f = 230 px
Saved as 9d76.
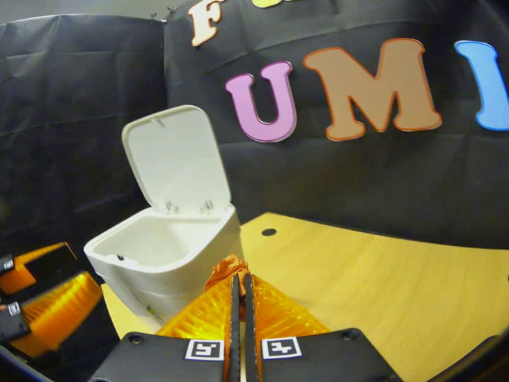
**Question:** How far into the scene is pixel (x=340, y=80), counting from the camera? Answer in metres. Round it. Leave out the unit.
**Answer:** 0.55

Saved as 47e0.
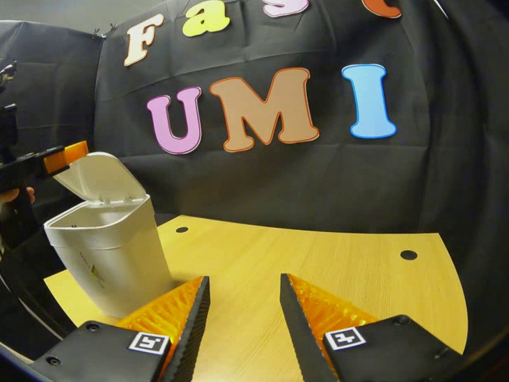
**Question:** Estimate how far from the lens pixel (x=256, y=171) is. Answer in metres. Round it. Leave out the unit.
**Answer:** 0.81

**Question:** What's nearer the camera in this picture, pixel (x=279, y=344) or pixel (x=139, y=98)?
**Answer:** pixel (x=279, y=344)

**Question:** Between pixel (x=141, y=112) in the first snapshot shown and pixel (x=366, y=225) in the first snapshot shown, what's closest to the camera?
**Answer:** pixel (x=366, y=225) in the first snapshot shown

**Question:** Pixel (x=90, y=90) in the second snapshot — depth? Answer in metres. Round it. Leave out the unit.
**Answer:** 0.91

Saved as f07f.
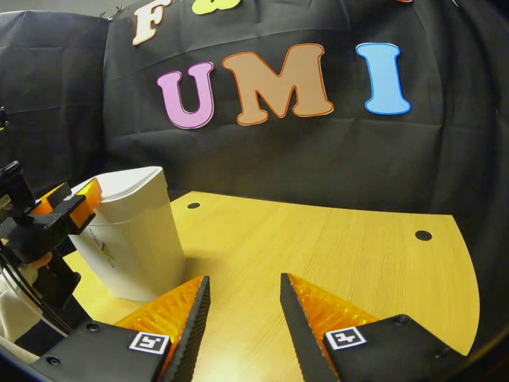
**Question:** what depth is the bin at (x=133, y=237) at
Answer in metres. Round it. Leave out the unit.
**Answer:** 0.30

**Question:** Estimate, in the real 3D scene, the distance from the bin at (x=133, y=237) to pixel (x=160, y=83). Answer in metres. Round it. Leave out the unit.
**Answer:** 0.85

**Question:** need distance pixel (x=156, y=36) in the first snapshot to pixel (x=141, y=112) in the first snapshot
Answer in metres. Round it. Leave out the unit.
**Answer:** 0.59

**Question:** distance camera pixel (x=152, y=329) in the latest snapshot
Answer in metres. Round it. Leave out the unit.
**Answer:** 0.08

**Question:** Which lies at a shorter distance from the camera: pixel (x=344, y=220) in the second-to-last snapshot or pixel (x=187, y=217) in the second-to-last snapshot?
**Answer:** pixel (x=344, y=220) in the second-to-last snapshot

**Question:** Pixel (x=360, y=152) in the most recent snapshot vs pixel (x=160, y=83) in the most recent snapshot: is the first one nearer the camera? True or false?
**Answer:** True

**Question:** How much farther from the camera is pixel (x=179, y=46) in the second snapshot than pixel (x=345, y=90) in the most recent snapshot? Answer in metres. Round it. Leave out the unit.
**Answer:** 0.15

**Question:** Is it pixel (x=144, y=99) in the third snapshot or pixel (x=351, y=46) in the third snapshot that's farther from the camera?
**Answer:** pixel (x=144, y=99) in the third snapshot

